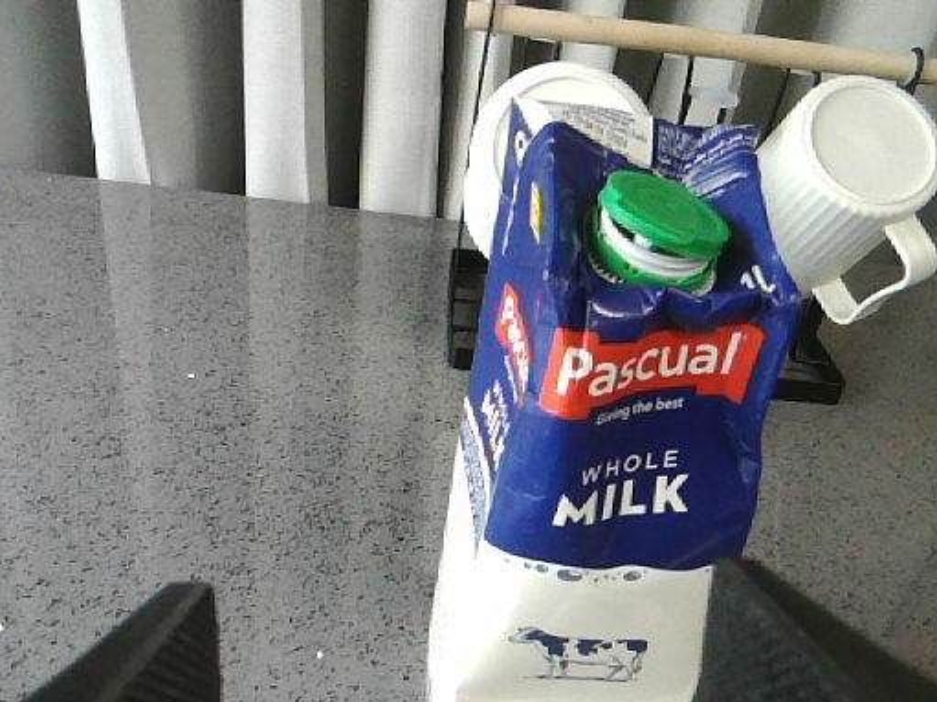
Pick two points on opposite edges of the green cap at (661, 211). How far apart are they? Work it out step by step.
Real size ≈ 2.9 cm
Opposite edges: (607, 181), (724, 246)
Apparent size = √((724 − 607)² + (246 − 181)²) = 134 px
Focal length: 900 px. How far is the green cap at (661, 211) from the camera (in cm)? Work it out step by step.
Depth = focal length × real size ÷ apparent size = 900 × 2.9 ÷ 134 = 19.5 cm
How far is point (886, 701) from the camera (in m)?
0.079
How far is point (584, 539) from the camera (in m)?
0.217
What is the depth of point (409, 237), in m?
0.638
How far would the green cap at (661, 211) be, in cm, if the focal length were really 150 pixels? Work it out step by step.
Depth = focal length × real size ÷ apparent size = 150 × 2.9 ÷ 134 = 3.2 cm
